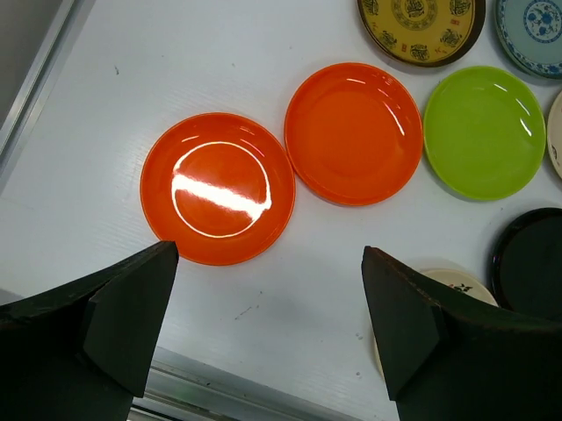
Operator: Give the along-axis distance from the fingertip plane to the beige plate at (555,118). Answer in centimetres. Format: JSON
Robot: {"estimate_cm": 26.6}
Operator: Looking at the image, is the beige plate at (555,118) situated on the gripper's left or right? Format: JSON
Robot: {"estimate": "right"}
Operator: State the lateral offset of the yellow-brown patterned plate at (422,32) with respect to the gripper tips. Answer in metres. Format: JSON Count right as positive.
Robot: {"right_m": 0.164}
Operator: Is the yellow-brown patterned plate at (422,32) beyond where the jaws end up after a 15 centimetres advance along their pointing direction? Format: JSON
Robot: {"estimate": true}
